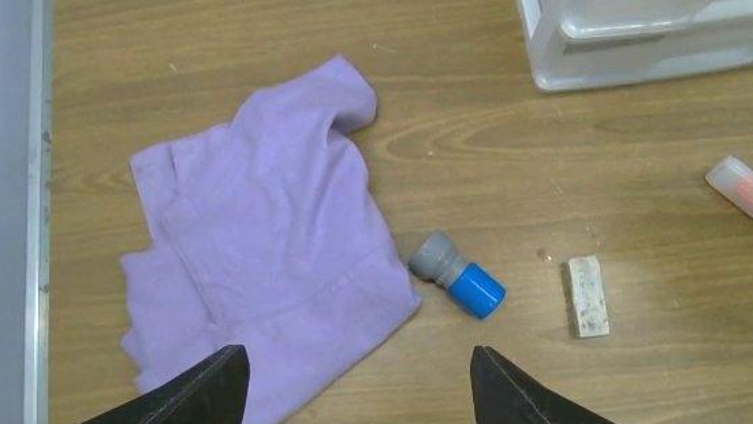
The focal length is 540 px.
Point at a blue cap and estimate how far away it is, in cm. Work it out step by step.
Position in the image: (476, 290)
Edge pixels: (460, 277), (495, 307)
Span in the image = √((495 − 460)² + (307 − 277)²) = 46 px
Physical span ≈ 3.0 cm
Depth = focal length × physical span ÷ span in the image = 540 × 3.0 ÷ 46 = 35.2 cm
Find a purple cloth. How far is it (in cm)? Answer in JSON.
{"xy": [272, 257], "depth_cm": 35.2}
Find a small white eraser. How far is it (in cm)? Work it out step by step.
Position in the image: (585, 271)
Edge pixels: (582, 258), (594, 335)
Span in the image = √((594 − 582)² + (335 − 258)²) = 78 px
Physical span ≈ 5.3 cm
Depth = focal length × physical span ÷ span in the image = 540 × 5.3 ÷ 78 = 36.7 cm
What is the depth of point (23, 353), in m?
0.423
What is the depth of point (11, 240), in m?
0.421
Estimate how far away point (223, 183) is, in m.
0.372
